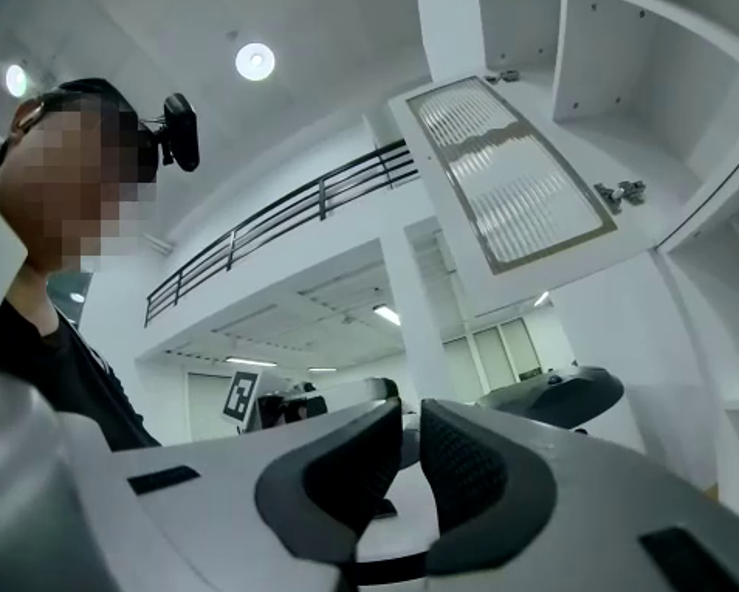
In the real scene, the door at [507, 177] and pixel [256, 213] are separated by 3.58 m, point to point.
Seen from the camera, the door at [507, 177] lies at a depth of 0.33 m.
From the camera, pixel [256, 213] is more distant than pixel [366, 169] by 0.66 m.
The distance from the camera to pixel [341, 366] comes out to 6.35 m.
In this image, the depth of pixel [367, 144] is roughly 3.03 m.
The front-to-back separation from pixel [395, 295] back to pixel [522, 310] is 3.38 m.
Pixel [340, 316] lies at roughly 3.90 m from the camera.
Measured in 3D, the distance from pixel [522, 310] to pixel [340, 316] is 4.49 m.
